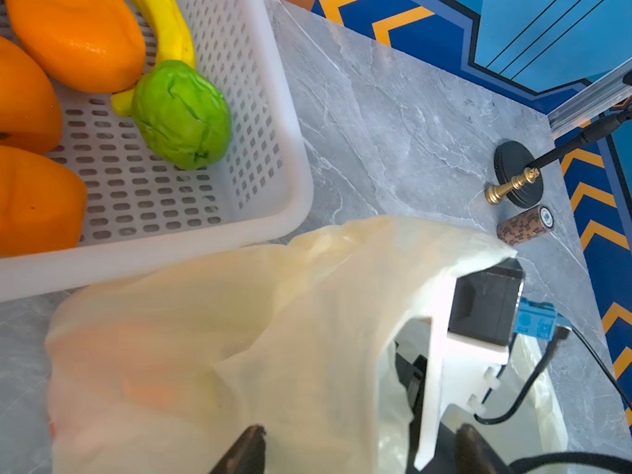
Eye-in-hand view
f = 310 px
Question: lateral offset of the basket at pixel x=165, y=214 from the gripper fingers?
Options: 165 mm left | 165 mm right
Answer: 165 mm left

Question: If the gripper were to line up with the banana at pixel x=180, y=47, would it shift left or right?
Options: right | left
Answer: left

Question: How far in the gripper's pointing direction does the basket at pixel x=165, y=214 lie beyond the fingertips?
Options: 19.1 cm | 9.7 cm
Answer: 19.1 cm

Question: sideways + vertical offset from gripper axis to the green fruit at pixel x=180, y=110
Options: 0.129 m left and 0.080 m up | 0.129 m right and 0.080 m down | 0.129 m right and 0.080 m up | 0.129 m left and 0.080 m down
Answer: 0.129 m left and 0.080 m up

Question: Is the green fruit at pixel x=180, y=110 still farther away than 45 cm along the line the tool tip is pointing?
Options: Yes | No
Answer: No

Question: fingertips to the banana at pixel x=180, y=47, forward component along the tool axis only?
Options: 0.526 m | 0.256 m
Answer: 0.256 m

